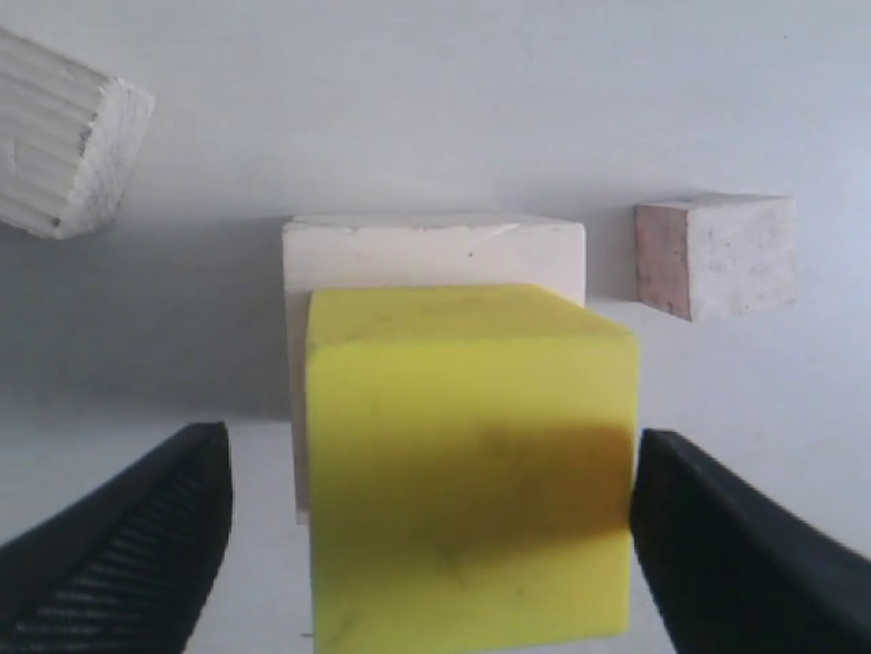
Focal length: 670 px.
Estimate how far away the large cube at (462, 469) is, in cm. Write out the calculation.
Actual size ~ 5.7 cm
Edges: (311, 473), (632, 465)
Size in the image = sqrt((632 - 311)**2 + (473 - 465)**2) = 321 px
Depth = focal length * actual size / size in the image = 670 * 5.7 / 321 = 11.9 cm
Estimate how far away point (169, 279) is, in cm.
23.9
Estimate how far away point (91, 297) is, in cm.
23.6
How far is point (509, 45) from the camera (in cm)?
24.5
